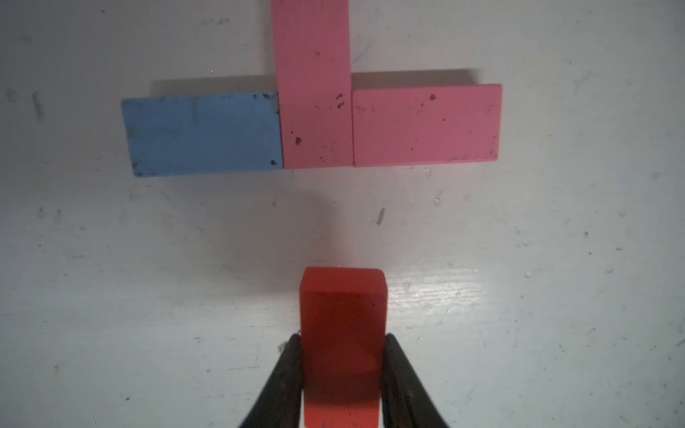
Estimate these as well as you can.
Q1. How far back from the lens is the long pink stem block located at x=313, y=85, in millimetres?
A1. 92 mm

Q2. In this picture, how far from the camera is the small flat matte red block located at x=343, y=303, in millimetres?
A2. 78 mm

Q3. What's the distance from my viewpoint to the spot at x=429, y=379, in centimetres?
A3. 13.4 cm

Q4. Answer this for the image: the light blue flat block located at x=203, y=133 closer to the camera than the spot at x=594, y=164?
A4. yes

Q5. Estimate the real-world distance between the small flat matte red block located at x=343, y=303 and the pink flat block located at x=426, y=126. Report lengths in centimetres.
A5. 7.1 cm

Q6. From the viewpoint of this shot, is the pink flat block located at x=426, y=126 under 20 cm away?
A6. yes

